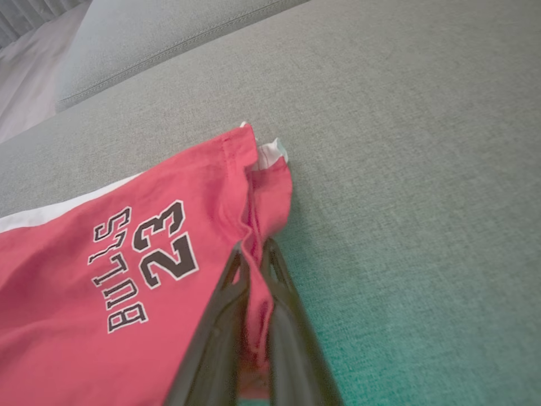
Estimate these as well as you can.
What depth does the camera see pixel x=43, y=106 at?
140 centimetres.
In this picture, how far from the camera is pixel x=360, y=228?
14 centimetres.
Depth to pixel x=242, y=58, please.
27 centimetres.
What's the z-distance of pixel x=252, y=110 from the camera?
21 centimetres.
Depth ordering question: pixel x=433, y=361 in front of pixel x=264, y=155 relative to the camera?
Yes.
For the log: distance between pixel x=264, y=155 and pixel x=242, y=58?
16 centimetres.
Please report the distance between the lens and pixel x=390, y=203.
15 centimetres.
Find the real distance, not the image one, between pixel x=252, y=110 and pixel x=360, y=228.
12 centimetres.
